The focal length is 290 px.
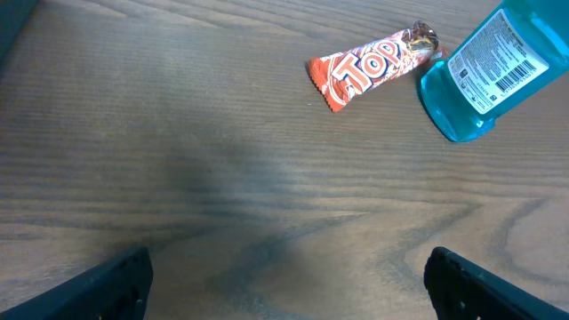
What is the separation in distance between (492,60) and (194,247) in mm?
253

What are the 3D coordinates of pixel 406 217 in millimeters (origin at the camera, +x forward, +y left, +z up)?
(222, -93, -44)

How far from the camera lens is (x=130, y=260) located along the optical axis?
0.089 metres

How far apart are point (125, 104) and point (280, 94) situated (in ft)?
0.383

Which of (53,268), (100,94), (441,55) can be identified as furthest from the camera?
(441,55)

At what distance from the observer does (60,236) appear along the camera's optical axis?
0.158 meters

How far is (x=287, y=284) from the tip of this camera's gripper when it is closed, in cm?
9.3

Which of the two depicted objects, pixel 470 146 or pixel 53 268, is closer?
pixel 53 268

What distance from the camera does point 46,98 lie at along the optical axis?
7.48 inches

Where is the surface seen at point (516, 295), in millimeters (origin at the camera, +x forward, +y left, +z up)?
(62, -50, -30)

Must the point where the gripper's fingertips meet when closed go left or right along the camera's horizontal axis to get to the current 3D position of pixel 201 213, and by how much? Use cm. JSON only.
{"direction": "left", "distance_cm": 5.3}

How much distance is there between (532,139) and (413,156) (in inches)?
6.49

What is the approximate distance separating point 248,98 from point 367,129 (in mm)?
105

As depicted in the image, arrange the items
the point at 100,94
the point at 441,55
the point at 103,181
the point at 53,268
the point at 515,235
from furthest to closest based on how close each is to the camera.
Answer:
the point at 441,55, the point at 515,235, the point at 100,94, the point at 103,181, the point at 53,268

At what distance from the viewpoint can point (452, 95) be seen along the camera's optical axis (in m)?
0.254

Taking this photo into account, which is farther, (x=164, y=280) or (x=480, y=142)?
(x=480, y=142)

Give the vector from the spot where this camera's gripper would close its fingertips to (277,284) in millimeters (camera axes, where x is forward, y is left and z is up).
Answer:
(81, 4, -42)

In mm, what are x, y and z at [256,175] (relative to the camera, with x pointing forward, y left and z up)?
(205, 21, -11)

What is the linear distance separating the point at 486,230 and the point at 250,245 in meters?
0.196

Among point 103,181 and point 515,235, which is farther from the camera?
point 515,235

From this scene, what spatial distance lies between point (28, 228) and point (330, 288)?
0.176 meters

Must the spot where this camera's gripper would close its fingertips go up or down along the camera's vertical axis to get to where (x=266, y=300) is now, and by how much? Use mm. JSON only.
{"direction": "down", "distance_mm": 50}

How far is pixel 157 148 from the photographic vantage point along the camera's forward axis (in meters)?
0.195

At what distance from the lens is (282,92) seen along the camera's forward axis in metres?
0.245

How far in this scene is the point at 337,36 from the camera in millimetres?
298

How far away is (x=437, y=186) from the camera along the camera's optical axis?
243mm

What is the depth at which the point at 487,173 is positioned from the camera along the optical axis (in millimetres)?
266
